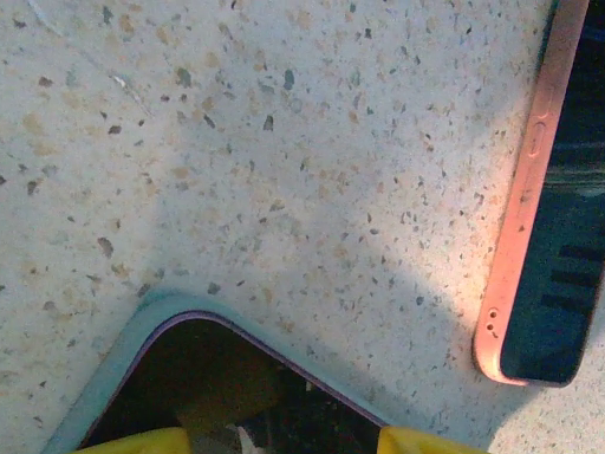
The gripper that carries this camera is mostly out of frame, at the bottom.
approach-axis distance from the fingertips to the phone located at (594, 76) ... 12.1 cm
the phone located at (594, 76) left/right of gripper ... right
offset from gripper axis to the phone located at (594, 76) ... right: 11.7 cm; up: 6.4 cm
